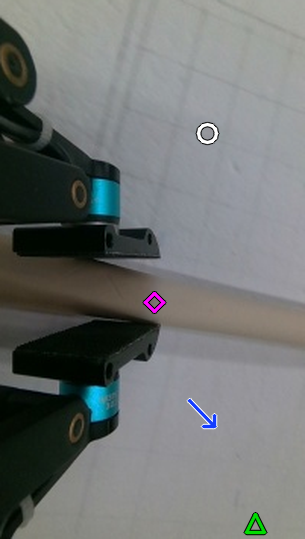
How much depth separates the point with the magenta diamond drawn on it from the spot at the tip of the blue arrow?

Around 1.1 in.

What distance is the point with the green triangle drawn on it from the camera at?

Around 5.3 in.

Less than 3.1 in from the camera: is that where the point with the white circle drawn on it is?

No.

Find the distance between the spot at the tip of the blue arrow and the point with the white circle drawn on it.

Around 4.5 in.

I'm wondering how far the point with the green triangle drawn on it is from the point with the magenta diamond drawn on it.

Around 4.2 in.

